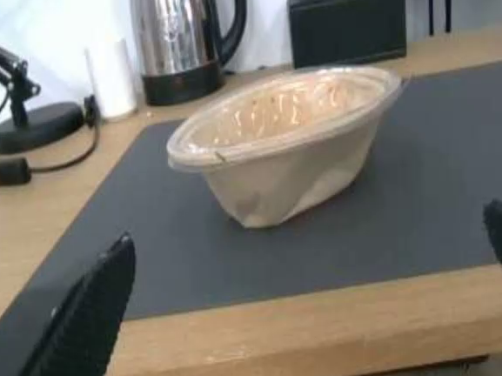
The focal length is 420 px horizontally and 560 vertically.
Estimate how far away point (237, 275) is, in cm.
31.0
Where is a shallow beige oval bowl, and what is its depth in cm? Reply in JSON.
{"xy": [284, 137], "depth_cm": 29.3}
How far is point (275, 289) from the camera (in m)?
0.290
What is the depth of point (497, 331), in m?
0.240
